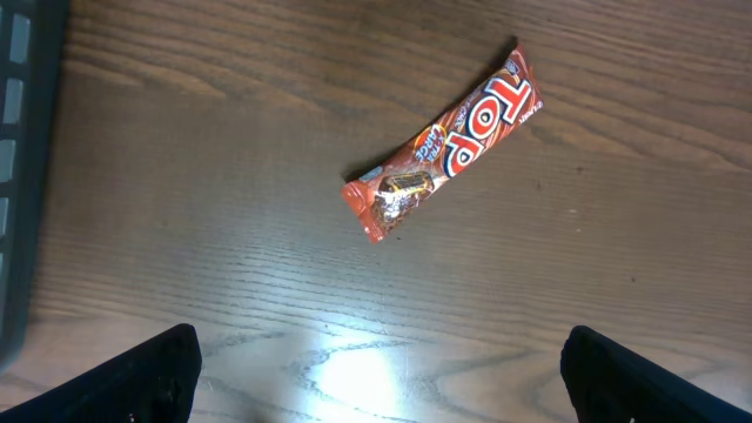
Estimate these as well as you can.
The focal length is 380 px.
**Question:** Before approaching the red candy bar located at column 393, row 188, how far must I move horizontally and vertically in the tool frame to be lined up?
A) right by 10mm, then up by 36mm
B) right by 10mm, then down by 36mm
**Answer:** B

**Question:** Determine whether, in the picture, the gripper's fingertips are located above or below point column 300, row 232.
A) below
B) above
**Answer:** A

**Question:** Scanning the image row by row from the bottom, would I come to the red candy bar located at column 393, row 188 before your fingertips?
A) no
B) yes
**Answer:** A

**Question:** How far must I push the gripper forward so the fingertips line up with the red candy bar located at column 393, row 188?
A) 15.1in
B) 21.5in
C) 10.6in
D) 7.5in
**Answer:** D

